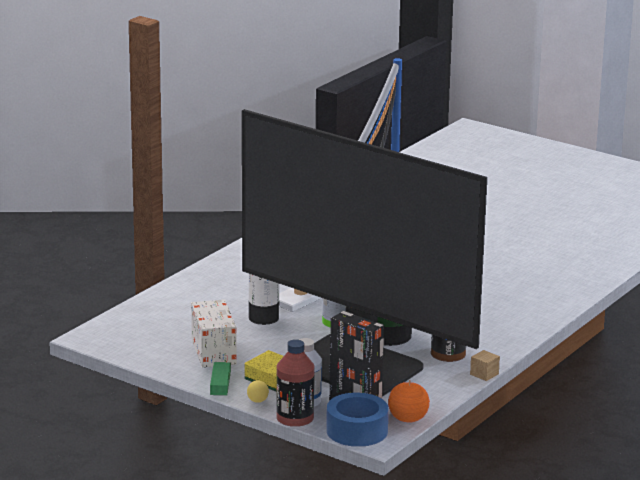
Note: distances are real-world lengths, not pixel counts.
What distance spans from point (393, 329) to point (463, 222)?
1.348ft

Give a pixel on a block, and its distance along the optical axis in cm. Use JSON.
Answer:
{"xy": [220, 378], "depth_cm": 374.5}

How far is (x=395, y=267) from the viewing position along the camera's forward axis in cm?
369.4

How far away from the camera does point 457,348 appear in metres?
3.856

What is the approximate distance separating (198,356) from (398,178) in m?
0.547

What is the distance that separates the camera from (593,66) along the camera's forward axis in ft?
18.361

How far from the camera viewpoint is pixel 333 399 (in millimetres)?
3622

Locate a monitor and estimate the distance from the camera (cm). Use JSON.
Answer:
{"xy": [364, 232], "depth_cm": 371.1}

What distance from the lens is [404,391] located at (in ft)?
11.871

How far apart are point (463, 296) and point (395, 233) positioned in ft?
0.556

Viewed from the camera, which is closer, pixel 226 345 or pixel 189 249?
pixel 226 345

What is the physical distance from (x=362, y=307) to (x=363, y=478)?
1.238 meters

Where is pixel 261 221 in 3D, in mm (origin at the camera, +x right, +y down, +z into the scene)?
(-110, -35, 3857)

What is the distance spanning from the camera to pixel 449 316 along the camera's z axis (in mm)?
3655

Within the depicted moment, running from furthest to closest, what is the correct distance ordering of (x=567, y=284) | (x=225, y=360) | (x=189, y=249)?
1. (x=189, y=249)
2. (x=567, y=284)
3. (x=225, y=360)

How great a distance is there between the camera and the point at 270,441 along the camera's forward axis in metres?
5.085

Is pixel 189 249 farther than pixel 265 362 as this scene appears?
Yes

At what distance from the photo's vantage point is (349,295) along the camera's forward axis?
3.783m

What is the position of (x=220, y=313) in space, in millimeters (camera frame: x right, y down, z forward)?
(-187, 138, 3858)
